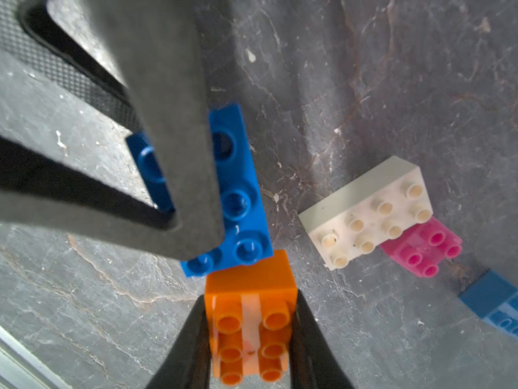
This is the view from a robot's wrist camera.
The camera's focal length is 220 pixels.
### Looking down from my wrist, is the pink brick near (423, 250) off to my left? Return a boolean.
false

### Is the white brick near (370, 208) inside 3cm of the manipulator's finger tips? Return a boolean.
false

### Give the lateral move that would center the gripper on the orange brick near (252, 323).
right: 0.2cm

### How deep is the pink brick near (423, 250) relative to the fingertips, in the gripper's pointing direction?
4.1cm

